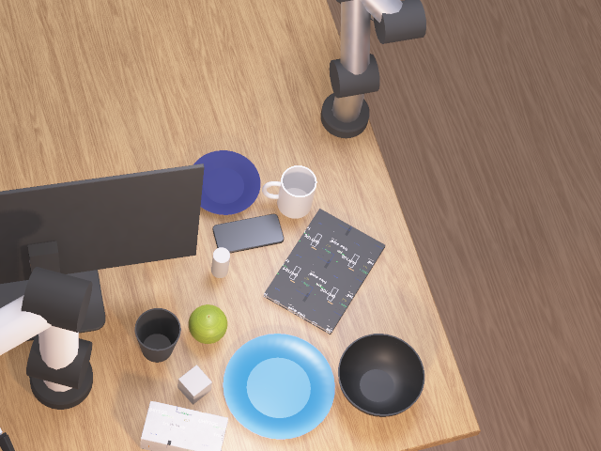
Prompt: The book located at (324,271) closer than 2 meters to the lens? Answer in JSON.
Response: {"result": false}

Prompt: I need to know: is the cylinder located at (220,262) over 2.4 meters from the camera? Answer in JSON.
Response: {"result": true}

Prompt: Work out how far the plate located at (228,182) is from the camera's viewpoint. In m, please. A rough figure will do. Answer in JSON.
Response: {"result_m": 3.5}

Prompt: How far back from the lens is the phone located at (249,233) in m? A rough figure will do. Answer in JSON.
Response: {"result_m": 3.4}

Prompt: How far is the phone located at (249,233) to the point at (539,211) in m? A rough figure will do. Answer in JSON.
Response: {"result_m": 1.3}

